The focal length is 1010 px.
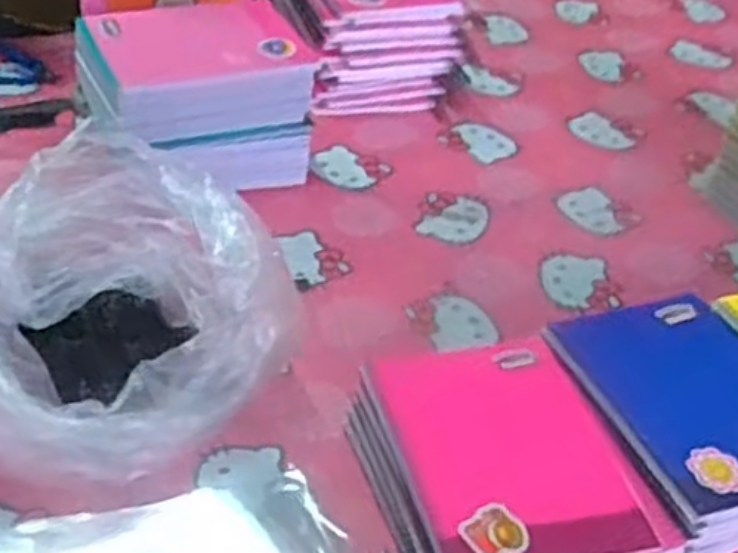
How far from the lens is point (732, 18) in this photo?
4.855 ft

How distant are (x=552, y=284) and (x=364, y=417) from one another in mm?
287

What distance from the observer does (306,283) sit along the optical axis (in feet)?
3.044

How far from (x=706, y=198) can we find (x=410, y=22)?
1.243 feet

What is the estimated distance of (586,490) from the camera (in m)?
0.719

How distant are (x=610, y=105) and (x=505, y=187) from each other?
0.810 feet

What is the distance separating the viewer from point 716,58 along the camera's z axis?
1.378 meters

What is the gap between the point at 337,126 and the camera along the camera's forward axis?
1150 millimetres

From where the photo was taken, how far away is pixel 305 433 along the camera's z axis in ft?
2.555

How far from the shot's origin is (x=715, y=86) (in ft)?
4.314

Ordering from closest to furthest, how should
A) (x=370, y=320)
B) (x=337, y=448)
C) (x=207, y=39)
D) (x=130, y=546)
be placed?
(x=130, y=546) → (x=337, y=448) → (x=370, y=320) → (x=207, y=39)

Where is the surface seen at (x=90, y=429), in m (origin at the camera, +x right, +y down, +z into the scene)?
(-0.187, 0.103, 0.667)

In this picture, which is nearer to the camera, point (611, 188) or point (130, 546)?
point (130, 546)

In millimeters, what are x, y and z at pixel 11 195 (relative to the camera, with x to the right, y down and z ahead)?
(-274, -62, 756)

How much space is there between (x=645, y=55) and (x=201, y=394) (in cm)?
89.4

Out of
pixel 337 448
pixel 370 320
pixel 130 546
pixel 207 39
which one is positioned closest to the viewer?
pixel 130 546

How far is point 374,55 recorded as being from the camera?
1.150 meters

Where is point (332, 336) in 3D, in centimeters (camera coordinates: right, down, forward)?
(-3.2, 5.2, 87.0)

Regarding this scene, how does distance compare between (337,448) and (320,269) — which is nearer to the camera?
(337,448)

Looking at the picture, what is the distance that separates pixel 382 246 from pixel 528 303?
0.152m

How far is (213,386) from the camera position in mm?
725

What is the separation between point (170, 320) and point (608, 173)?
1.837ft

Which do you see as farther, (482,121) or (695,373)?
(482,121)
